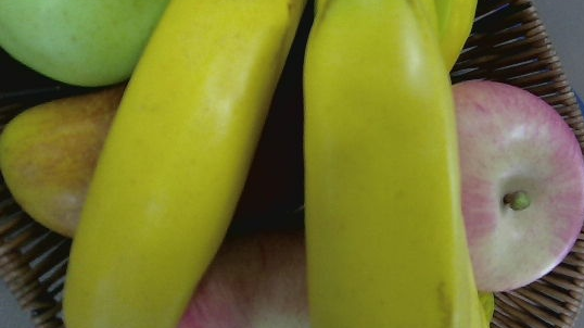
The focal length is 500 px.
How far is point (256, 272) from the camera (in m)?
0.152
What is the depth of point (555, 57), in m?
0.227
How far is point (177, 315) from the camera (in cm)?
13.7
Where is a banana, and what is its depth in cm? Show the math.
Position in the image: (172, 166)
Edges: (126, 89), (257, 138)
Size in pixels = √((257 − 126)² + (138 − 89)²) = 140 px
True size ≈ 3.8 cm
Depth = focal length × true size ÷ size in pixels = 500 × 3.8 ÷ 140 = 13.6 cm
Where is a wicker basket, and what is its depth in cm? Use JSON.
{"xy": [507, 49], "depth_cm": 23.5}
